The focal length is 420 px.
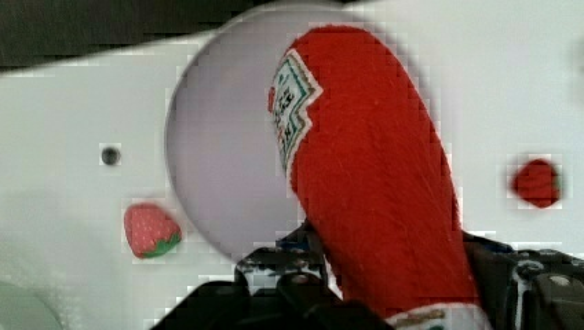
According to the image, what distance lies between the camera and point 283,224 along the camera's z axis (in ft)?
1.26

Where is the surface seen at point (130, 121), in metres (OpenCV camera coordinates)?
(-0.150, -0.035, 0.380)

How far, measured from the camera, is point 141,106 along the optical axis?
379 mm

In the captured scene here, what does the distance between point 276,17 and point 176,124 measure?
0.13 m

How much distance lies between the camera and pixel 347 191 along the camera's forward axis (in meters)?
0.14

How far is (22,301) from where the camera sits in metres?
0.38

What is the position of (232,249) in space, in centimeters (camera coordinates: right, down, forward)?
(-6.0, 8.0, 38.3)

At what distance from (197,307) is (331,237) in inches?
2.19

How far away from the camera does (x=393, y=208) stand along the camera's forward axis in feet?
0.43

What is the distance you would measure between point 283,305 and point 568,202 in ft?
1.29

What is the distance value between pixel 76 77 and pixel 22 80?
4.6 cm

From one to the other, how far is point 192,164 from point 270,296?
0.29m

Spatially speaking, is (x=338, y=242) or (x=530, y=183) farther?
(x=530, y=183)

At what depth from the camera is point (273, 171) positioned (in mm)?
387

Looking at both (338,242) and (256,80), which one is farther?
(256,80)

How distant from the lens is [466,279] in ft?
0.40

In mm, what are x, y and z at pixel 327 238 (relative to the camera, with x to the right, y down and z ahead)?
(10, 26, 141)

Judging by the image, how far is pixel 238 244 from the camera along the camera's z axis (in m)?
0.38

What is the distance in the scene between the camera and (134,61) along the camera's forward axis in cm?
37.9

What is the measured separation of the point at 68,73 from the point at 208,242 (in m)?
0.19

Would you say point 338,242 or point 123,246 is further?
point 123,246
